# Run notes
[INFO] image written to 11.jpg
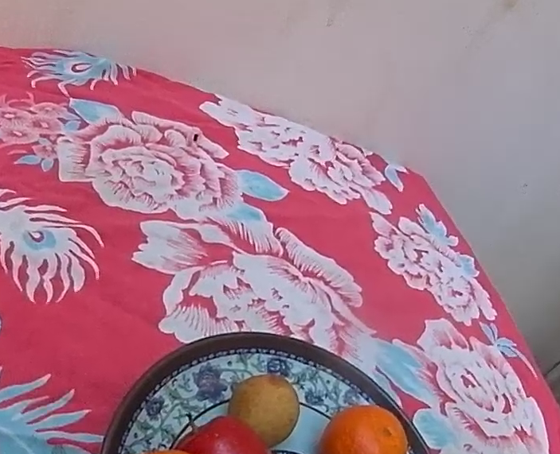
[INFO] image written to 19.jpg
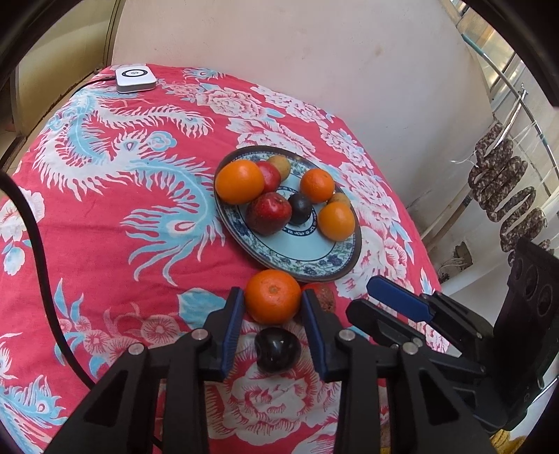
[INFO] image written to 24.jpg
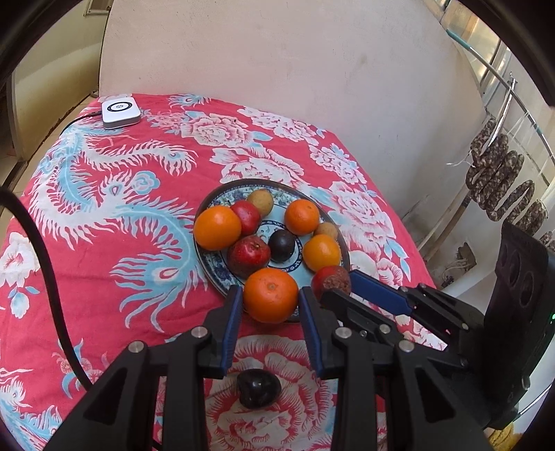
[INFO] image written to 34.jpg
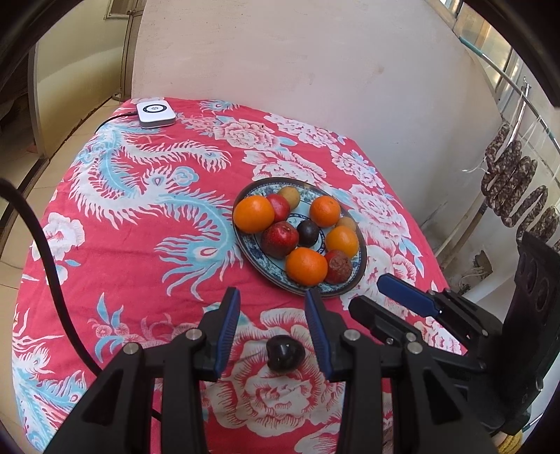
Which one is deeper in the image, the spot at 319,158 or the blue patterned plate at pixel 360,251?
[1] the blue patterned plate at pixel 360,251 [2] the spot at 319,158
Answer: [2] the spot at 319,158
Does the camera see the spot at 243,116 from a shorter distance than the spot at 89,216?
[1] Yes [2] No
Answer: [2] No
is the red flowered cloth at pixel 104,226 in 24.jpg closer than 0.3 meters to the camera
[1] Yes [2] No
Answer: [1] Yes
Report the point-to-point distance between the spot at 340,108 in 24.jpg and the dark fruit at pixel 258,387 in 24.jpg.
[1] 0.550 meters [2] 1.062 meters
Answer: [1] 0.550 meters
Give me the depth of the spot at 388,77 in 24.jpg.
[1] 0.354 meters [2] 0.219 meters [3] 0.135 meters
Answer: [1] 0.354 meters
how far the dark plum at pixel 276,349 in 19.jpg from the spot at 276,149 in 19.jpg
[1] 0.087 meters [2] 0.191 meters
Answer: [2] 0.191 meters
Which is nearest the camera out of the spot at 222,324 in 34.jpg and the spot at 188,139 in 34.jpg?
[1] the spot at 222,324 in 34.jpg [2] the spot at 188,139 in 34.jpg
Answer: [1] the spot at 222,324 in 34.jpg
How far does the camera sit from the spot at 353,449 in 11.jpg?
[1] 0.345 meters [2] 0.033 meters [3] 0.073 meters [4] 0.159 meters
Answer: [4] 0.159 meters
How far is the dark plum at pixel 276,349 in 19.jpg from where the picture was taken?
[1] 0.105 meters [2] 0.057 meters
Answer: [1] 0.105 meters
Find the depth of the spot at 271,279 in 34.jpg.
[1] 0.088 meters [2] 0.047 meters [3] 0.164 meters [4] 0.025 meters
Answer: [3] 0.164 meters
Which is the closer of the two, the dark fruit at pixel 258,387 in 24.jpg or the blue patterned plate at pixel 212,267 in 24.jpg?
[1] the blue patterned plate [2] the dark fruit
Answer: [2] the dark fruit
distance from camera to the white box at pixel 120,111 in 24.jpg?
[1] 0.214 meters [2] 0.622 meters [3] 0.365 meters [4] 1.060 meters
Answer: [1] 0.214 meters
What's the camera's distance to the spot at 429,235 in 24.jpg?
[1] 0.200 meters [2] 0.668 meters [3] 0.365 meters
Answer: [2] 0.668 meters
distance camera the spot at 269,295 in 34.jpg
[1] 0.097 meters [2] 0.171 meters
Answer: [2] 0.171 meters
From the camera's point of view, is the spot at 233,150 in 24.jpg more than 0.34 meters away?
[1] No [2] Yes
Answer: [1] No
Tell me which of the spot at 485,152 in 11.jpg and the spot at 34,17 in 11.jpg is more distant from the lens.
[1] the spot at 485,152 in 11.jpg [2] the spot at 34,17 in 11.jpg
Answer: [1] the spot at 485,152 in 11.jpg
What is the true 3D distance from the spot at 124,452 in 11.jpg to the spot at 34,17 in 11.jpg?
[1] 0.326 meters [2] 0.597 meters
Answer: [1] 0.326 meters
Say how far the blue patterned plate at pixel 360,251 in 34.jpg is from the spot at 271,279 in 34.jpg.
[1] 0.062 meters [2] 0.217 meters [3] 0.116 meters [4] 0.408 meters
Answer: [3] 0.116 meters
